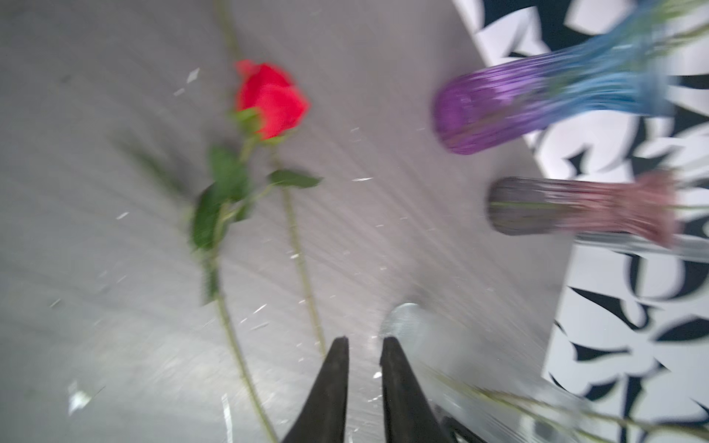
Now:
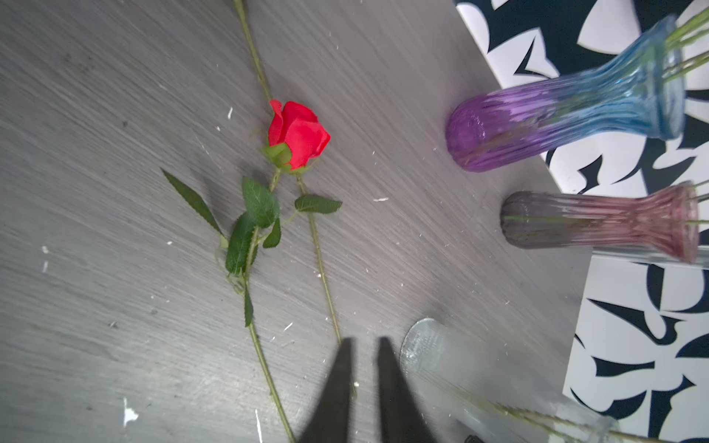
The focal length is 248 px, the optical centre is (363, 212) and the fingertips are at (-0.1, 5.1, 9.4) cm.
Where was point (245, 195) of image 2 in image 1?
[212, 165]
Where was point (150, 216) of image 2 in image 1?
[101, 184]
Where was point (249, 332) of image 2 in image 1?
[216, 313]
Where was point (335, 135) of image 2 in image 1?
[314, 106]
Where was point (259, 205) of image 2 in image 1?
[228, 176]
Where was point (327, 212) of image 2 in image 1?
[305, 186]
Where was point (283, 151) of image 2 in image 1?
[254, 117]
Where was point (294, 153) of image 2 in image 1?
[266, 121]
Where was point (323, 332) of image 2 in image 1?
[298, 315]
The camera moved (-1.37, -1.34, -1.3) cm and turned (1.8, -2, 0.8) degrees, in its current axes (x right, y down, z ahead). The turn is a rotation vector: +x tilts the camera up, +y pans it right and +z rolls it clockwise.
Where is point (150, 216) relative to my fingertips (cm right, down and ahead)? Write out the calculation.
Match in image 1: (101, 184)
Lens distortion: small
Without the rotation = (101, 184) rotated by (-1.8, 2, -0.8) degrees = (119, 196)
Shift in x = 119 − 150 = -31 px
Pixels from centre = 119 − 363 = -244 px
Depth = (focal length × move right − pixels from centre × move ahead) / shift = (248 × (-1.37) − (-244) × (-1.3)) / (-31) = (-339.76 − 317.2) / (-31) = -656.96 / (-31) = 21.2 cm
Right of the camera = (x − centre x) × depth / focal length = (150 − 363) × 21.2 / 248 = -18.2 cm
Down from the camera = (y − centre y) × depth / focal length = (216 − 212) × 21.2 / 248 = 0.3 cm
From the fingertips = (right, down, depth) − fingertips = (-18.2, 0.3, 21.2) − (-0.1, 5.1, 9.4) = (-18.1, -4.8, 11.8) cm
Between the fingers? no
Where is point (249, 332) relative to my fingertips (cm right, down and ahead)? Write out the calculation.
Match in image 1: (216, 313)
Lens distortion: small
Without the rotation = (216, 313) rotated by (-1.8, 2, -0.8) degrees = (227, 322)
Shift in x = 227 − 249 = -22 px
Pixels from centre = 227 − 363 = -136 px
Depth = (focal length × move right − pixels from centre × move ahead) / shift = (248 × (-1.37) − (-136) × (-1.3)) / (-22) = (-339.76 − 176.8) / (-22) = -516.56 / (-22) = 23.5 cm
Right of the camera ≈ -10.9 cm
Down from the camera ≈ 10.7 cm
From the fingertips = (right, down, depth) − fingertips = (-10.9, 10.7, 23.5) − (-0.1, 5.1, 9.4) = (-10.8, 5.6, 14.1) cm
Between the fingers? no
